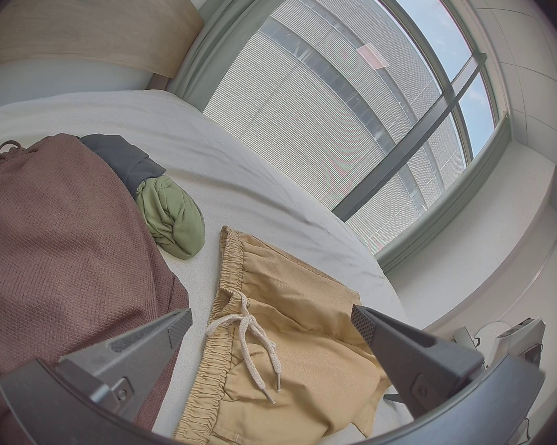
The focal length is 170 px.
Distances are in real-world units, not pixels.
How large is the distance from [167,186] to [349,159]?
1.354 m

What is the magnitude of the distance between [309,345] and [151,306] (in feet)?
0.736

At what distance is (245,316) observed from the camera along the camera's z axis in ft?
0.589

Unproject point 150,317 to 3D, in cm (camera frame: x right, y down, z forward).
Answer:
(-11.1, 8.4, 11.2)

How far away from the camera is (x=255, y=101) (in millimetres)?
954

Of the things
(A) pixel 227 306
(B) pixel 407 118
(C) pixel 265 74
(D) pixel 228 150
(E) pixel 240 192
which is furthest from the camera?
(B) pixel 407 118

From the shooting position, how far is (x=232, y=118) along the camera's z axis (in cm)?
99.4

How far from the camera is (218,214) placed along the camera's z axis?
0.326 m

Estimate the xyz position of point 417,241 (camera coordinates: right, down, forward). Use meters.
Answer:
(1.484, 0.199, 1.514)

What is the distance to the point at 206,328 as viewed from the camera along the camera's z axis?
0.542 ft

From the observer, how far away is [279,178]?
0.872 metres

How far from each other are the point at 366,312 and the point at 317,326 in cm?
20.3

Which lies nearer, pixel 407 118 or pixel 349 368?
pixel 349 368

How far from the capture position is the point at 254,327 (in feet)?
0.587

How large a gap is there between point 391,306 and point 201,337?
0.912 meters

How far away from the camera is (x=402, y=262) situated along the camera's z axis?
164.0cm

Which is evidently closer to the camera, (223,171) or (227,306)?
(227,306)

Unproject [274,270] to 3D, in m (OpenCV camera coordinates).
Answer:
(-0.005, 0.073, 0.253)

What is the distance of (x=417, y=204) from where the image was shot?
1.451m

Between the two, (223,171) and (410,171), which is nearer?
(223,171)

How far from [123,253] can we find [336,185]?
1454mm

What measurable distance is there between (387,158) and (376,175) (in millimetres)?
192

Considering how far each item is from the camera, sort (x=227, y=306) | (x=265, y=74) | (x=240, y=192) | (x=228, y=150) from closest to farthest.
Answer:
1. (x=227, y=306)
2. (x=240, y=192)
3. (x=228, y=150)
4. (x=265, y=74)
